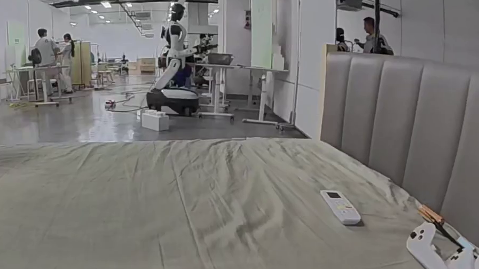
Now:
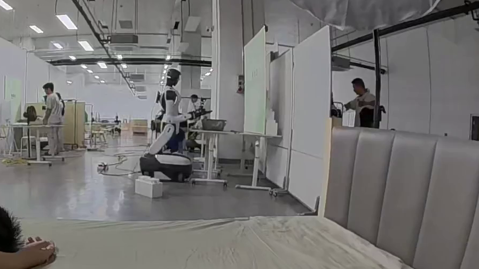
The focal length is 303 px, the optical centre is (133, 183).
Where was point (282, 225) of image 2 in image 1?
[278, 144]
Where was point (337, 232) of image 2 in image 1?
[329, 153]
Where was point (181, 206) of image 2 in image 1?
[187, 138]
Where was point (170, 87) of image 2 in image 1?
[175, 22]
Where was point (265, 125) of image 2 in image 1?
[271, 59]
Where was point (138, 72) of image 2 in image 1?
[144, 10]
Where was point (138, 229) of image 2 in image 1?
[137, 146]
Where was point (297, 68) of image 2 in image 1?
[302, 3]
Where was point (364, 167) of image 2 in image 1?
[356, 90]
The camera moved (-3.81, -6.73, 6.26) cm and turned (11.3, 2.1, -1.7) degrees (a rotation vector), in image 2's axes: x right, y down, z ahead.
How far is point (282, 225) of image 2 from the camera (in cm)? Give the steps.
Same point in image 1: (278, 144)
Lens distortion: too large to triangulate
Estimated depth ≈ 95.7 cm
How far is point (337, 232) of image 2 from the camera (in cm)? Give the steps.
Same point in image 1: (329, 153)
Lens distortion: too large to triangulate
Estimated depth ≈ 85.3 cm
